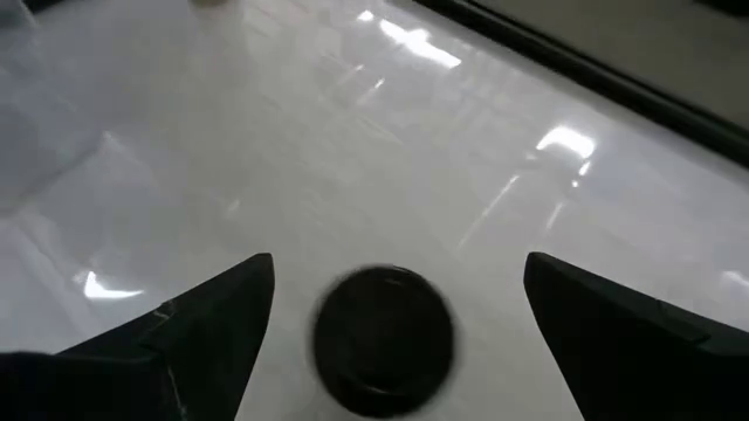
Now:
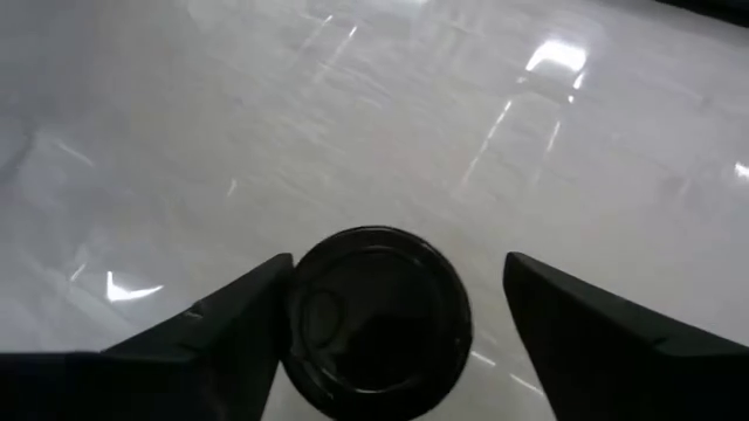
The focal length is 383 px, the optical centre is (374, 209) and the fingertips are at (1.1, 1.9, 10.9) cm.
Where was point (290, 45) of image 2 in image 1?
[320, 85]
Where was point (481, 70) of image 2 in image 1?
[494, 141]
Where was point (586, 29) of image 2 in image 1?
[599, 123]
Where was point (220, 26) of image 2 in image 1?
[265, 59]
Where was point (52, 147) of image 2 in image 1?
[113, 150]
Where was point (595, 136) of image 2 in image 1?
[591, 221]
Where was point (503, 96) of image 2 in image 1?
[511, 169]
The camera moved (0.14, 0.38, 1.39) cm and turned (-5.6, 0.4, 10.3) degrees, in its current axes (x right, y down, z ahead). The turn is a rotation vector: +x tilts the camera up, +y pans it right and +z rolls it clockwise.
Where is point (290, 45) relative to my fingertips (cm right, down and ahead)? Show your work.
Same point in image 1: (320, 85)
Lens distortion: small, but the point shifts too little to triangulate reliably
Depth ~ 26.9 cm
Right of the camera = (x - centre x) * depth / focal length = (290 - 374) * 26.9 / 383 = -5.9 cm
Down from the camera = (y - centre y) * depth / focal length = (45 - 209) * 26.9 / 383 = -11.5 cm
Offset = (right, down, depth) - fingertips = (-5.9, -11.5, 26.9) - (1.1, 1.9, 10.9) = (-7.0, -13.4, 16.0) cm
Between the fingers? no
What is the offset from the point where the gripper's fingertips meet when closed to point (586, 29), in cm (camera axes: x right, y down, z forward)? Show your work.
Same point in image 1: (599, 123)
Lens distortion: small
With the camera's turn undone = (599, 123) rotated by (5.6, -0.4, -10.3) degrees = (580, 43)
Disparity in y = 43 - 29 = 14 px
Pixels from centre = 43 - 209 = -166 px
Depth = (focal length * move down - pixels from centre * move ahead) / disparity = (383 * 0.38 - (-166) * 1.39) / 14 = (145.54 - (-230.74)) / 14 = 376.28 / 14 = 26.9 cm
Right of the camera ~ 15.1 cm
Down from the camera ~ -12.8 cm
Offset = (right, down, depth) - fingertips = (15.1, -12.8, 26.9) - (1.1, 1.9, 10.9) = (14.0, -14.7, 16.0) cm
Between the fingers? no
